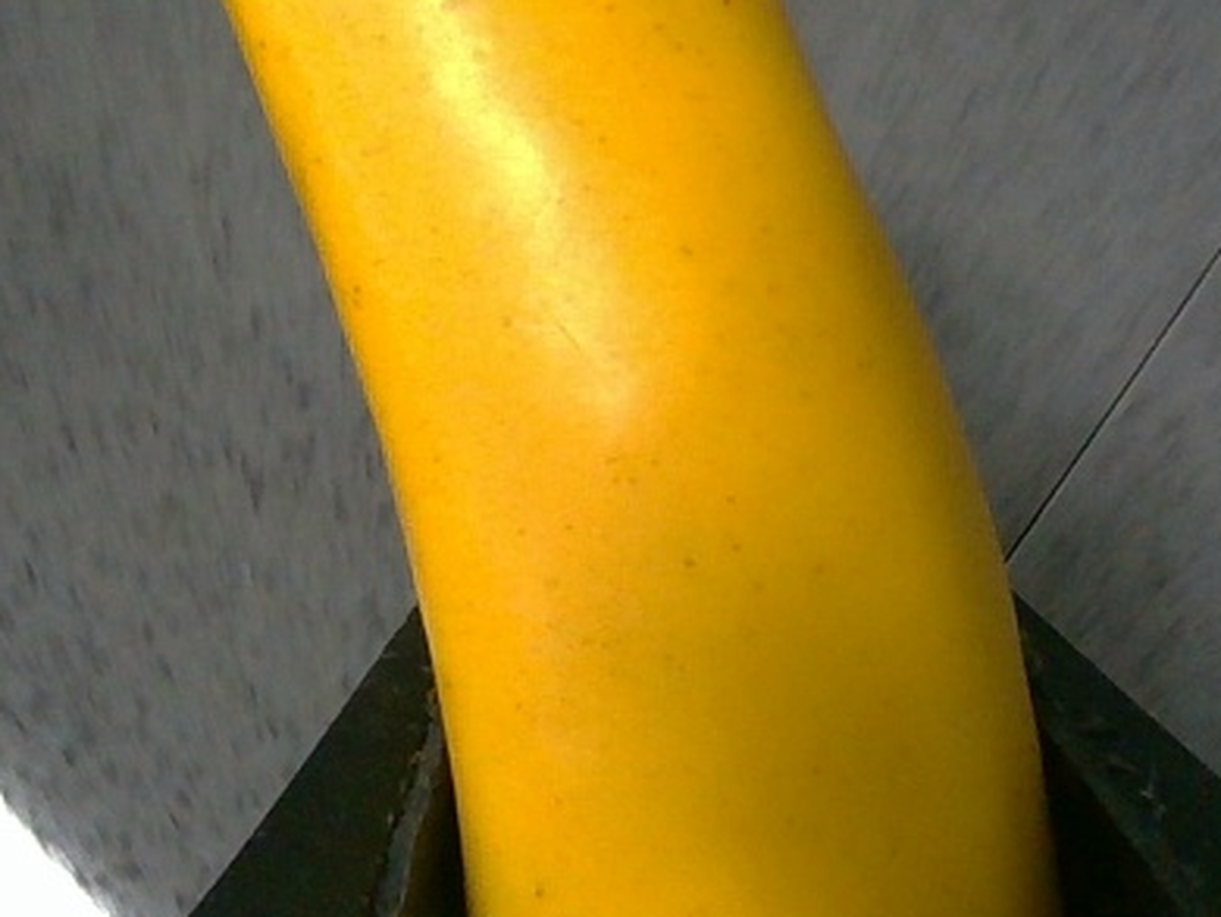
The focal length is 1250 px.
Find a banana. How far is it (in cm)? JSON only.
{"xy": [715, 602], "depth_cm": 6.6}
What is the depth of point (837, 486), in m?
0.068
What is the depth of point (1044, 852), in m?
0.074
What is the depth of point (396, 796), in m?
0.070
